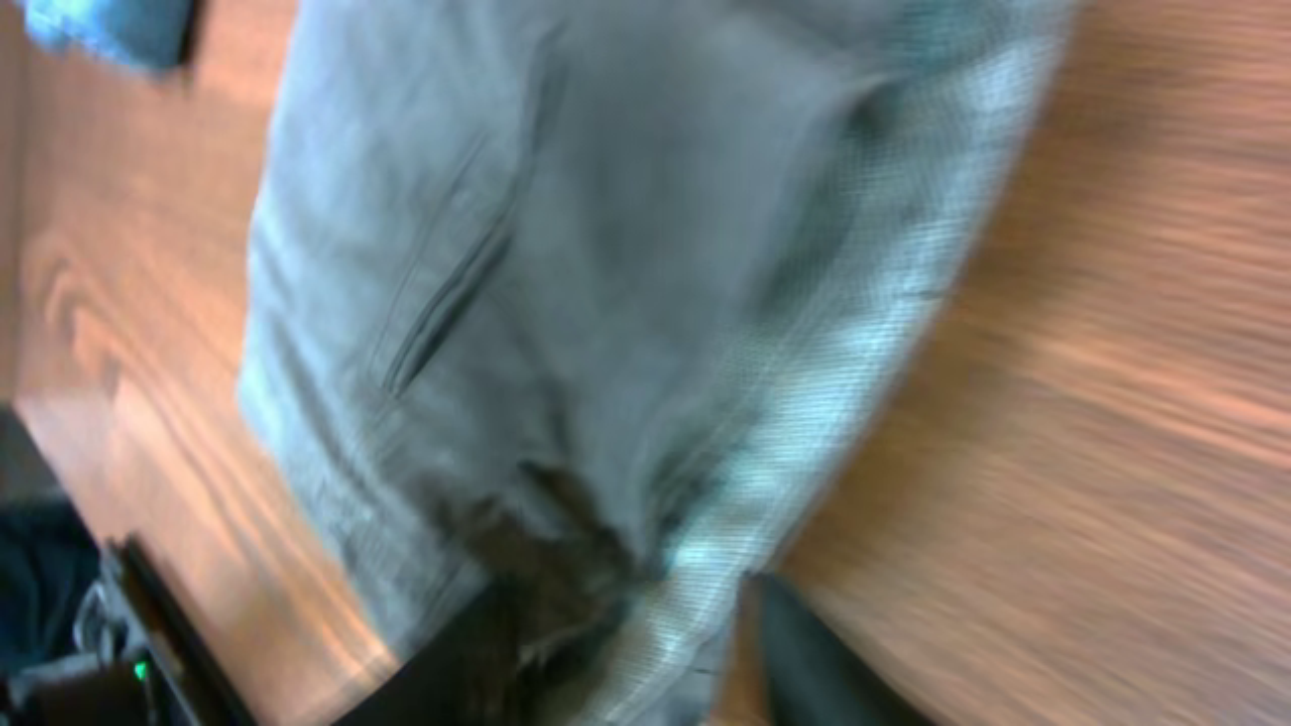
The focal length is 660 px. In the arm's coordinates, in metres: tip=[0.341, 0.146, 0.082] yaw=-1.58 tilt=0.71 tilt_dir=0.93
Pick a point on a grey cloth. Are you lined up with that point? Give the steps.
Grey cloth: at (648, 321)
Going straight down, the gripper lands at: (842, 484)
Offset right in the picture ~ -0.063 m
Offset up in the picture ~ 0.043 m
Picture right, in the arm's axes = (cos(yaw), sin(yaw)) = (cos(-1.58), sin(-1.58)) = (-0.009, -1.000)
Picture up, in the arm's axes = (-sin(yaw), cos(yaw)) = (1.000, -0.009)
Move = offset right * picture right + offset up * picture up = -0.063 * (-0.009, -1.000) + 0.043 * (1.000, -0.009) = (0.044, 0.063) m
Goal = tip + move = (0.341, 0.146) + (0.044, 0.063) = (0.385, 0.209) m
Distance to move = sqrt(0.044**2 + 0.063**2) = 0.077 m
Lined up (within 0.02 m)? 0.077 >= 0.02, so no
